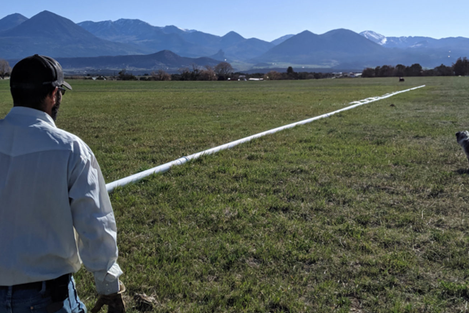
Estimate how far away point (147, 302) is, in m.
3.469
